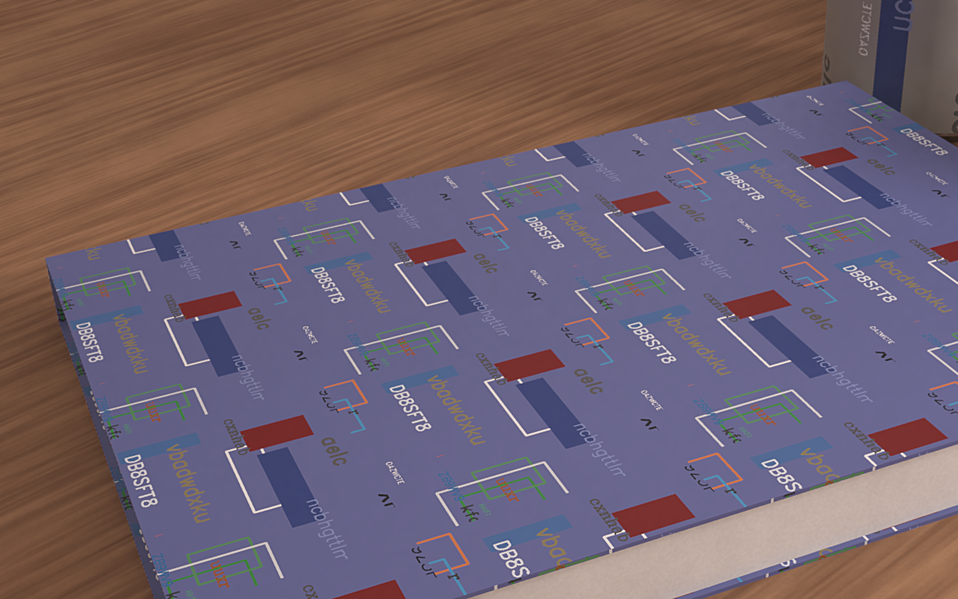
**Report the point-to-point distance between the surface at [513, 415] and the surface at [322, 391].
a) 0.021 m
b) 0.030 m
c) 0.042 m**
c)

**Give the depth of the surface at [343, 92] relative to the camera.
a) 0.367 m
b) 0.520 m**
b)

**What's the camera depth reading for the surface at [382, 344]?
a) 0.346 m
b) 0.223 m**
a)

